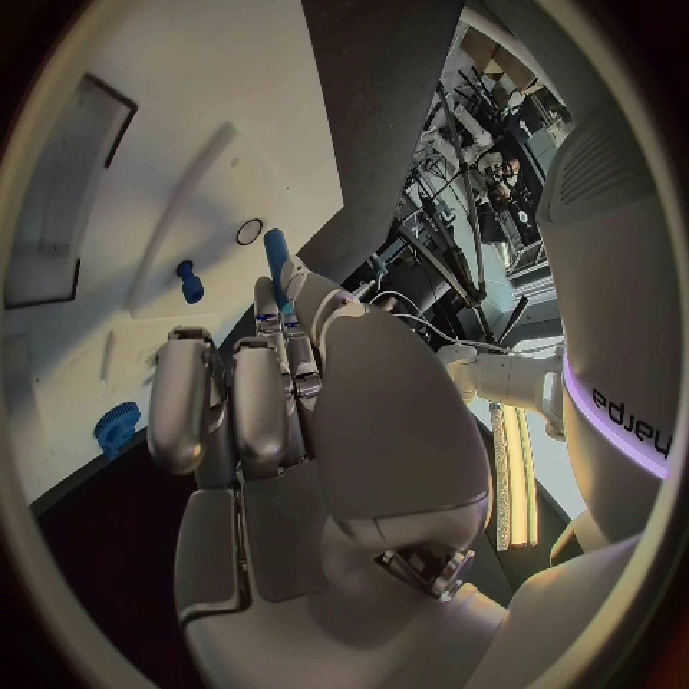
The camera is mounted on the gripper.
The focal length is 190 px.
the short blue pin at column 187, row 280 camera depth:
9.5 cm
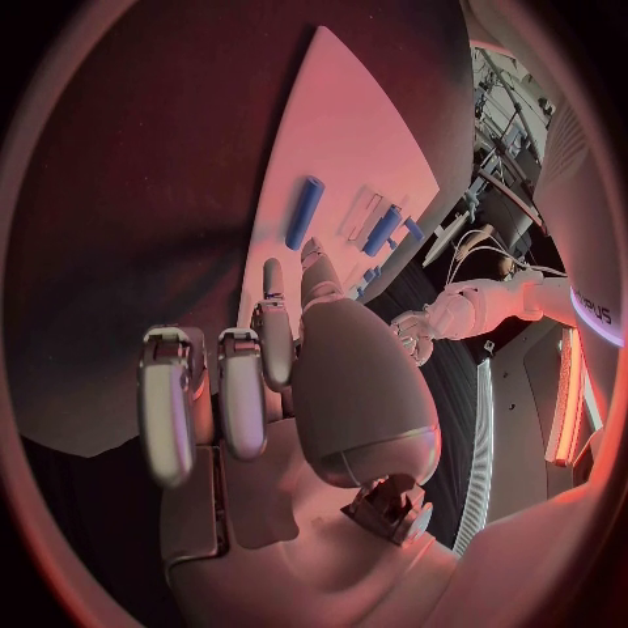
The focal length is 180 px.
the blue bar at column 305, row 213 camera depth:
12.2 cm
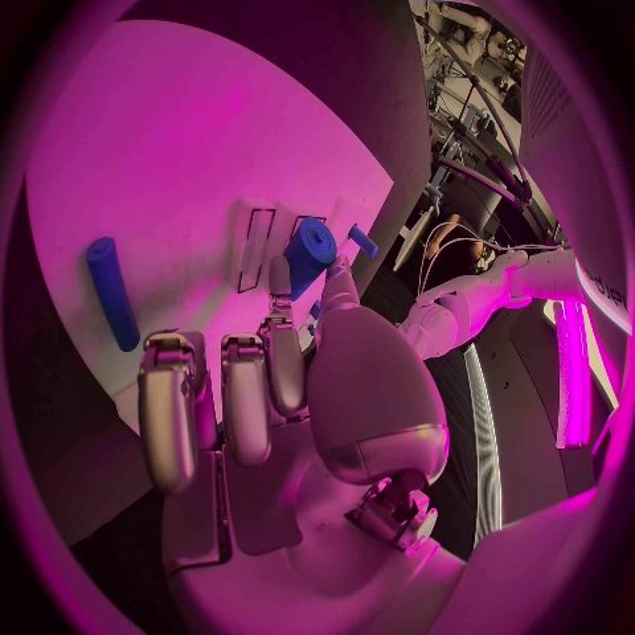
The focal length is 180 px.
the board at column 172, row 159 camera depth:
5.2 cm
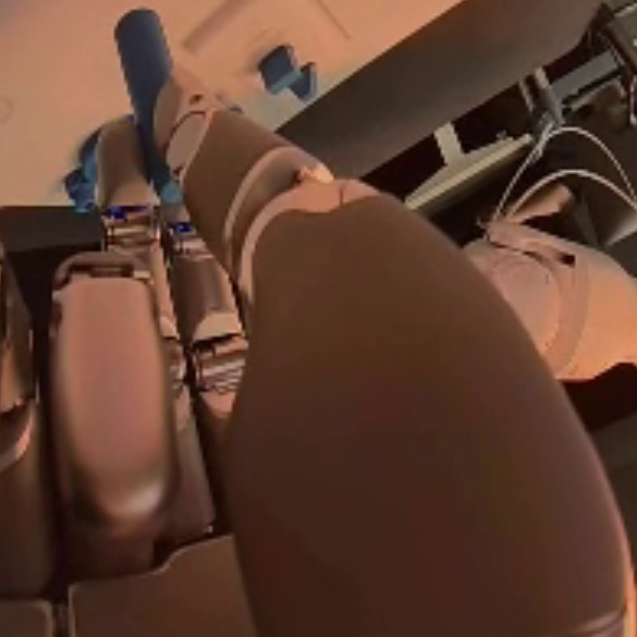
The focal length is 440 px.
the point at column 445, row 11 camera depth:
31.6 cm
